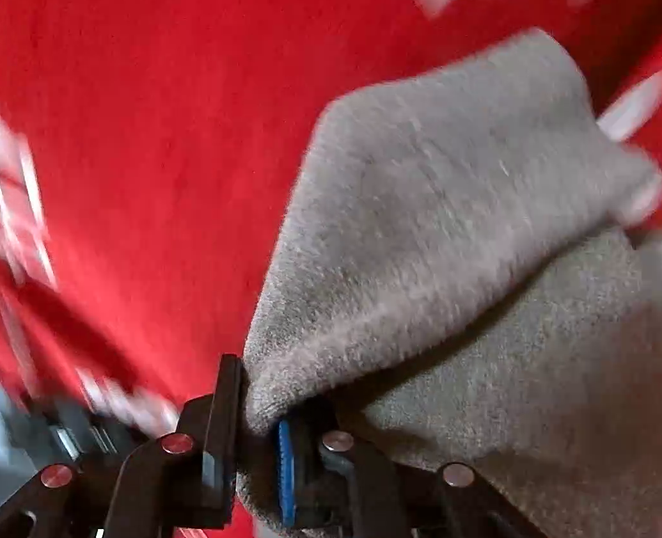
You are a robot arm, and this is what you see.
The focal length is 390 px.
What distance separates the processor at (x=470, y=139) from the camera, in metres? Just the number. not in this picture
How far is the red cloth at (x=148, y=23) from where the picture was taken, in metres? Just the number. 0.152
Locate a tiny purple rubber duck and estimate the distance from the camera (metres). not in this picture
